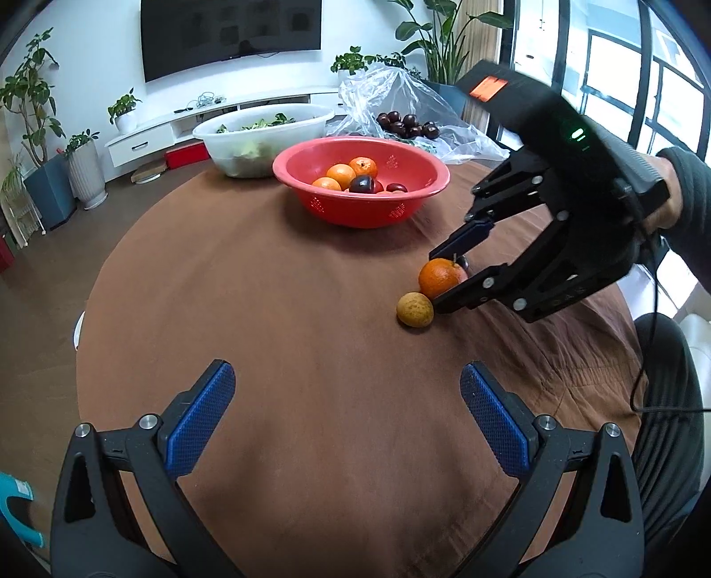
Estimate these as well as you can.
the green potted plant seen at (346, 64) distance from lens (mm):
1468
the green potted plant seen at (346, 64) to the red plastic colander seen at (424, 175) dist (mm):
1829
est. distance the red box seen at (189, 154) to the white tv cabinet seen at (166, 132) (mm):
285
